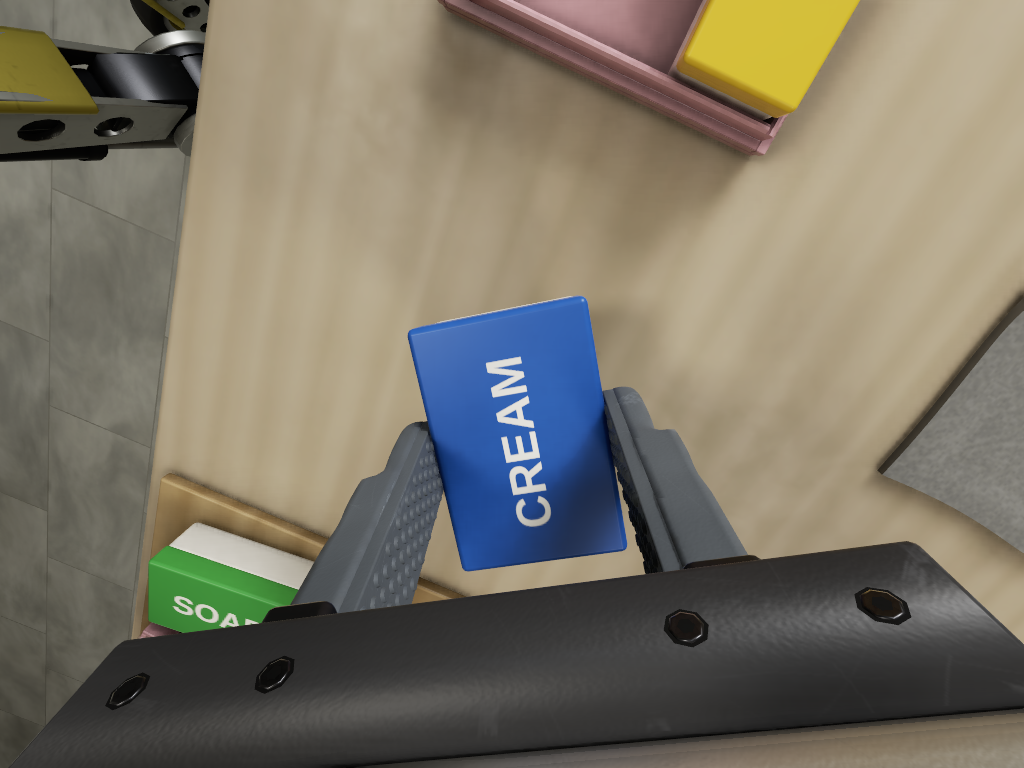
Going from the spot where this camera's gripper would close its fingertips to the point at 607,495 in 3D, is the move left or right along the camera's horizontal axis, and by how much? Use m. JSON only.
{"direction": "right", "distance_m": 0.025}

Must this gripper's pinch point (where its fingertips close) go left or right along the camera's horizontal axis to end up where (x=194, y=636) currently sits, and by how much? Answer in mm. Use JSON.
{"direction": "left", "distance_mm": 49}

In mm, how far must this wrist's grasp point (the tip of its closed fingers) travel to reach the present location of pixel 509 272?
93

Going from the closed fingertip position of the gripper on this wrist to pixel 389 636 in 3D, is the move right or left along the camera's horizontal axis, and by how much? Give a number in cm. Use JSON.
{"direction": "left", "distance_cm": 1.9}

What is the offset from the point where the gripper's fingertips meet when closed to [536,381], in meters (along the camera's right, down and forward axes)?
(0.004, -0.016, -0.016)

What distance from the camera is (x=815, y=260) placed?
0.657 feet

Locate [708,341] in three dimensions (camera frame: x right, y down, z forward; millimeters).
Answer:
(91, -20, 218)

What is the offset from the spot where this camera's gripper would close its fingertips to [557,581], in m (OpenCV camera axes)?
(0.024, 0.102, 0.130)

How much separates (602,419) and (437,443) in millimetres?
49

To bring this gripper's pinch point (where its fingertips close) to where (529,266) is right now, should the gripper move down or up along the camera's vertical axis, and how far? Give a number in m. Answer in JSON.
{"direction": "up", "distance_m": 0.069}

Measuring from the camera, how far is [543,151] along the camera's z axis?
197mm

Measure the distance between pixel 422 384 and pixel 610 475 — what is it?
0.062 meters

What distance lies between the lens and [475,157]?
20.1cm

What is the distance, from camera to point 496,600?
63 mm

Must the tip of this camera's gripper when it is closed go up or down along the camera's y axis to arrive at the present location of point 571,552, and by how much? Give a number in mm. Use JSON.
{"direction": "down", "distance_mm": 36}

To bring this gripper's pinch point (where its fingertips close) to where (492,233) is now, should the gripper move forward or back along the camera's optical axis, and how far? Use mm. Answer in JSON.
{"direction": "forward", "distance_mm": 60}

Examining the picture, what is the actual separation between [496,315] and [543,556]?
75mm

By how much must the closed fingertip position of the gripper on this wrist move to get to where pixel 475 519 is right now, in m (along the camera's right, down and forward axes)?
(-0.015, 0.026, -0.006)

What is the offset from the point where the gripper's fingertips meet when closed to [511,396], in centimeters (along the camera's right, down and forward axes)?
(-0.3, -1.2, -1.4)

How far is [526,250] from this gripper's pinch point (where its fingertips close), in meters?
0.097
